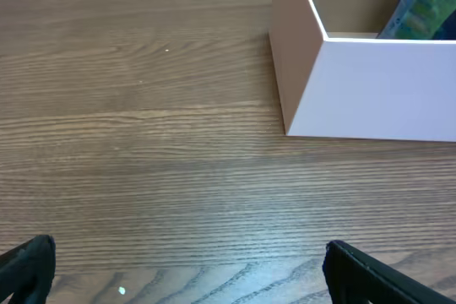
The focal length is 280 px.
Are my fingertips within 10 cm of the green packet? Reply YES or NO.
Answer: NO
